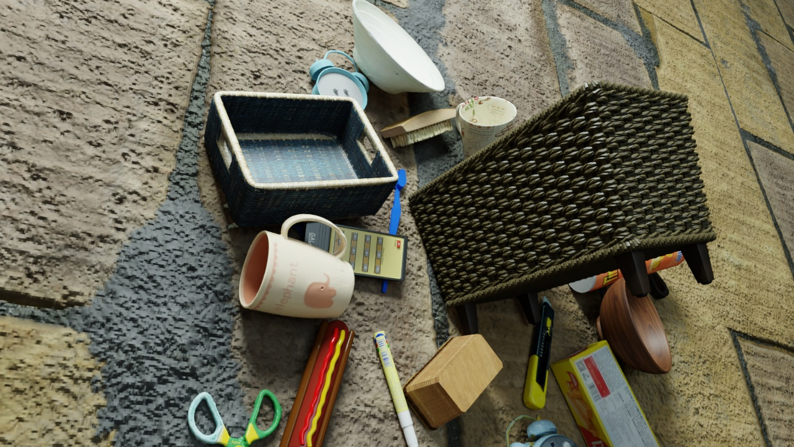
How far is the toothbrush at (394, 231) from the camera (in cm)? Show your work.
Opposite edges: (403, 169), (382, 293)
Actual size across the view ≈ 16.4 cm
Apparent size = √((403 - 382)² + (293 - 169)²) = 126 px
Focal length ≈ 570 px
Distance = focal length × actual size / apparent size = 570 × 16.4 / 126 = 74.2 cm
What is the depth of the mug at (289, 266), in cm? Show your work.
Opposite edges: (240, 276), (354, 276)
Actual size across the view ≈ 12.1 cm
Apparent size = 354 - 240 = 114 px
Distance = focal length × actual size / apparent size = 570 × 12.1 / 114 = 60.5 cm
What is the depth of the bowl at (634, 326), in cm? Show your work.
Opposite edges: (619, 278), (659, 374)
Actual size across the view ≈ 15.5 cm
Apparent size = √((659 - 619)² + (374 - 278)²) = 104 px
Distance = focal length × actual size / apparent size = 570 × 15.5 / 104 = 85.0 cm
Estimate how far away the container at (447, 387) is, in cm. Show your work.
Opposite edges: (487, 341), (417, 414)
Actual size across the view ≈ 11.8 cm
Apparent size = √((487 - 417)² + (414 - 341)²) = 101 px
Distance = focal length × actual size / apparent size = 570 × 11.8 / 101 = 66.6 cm
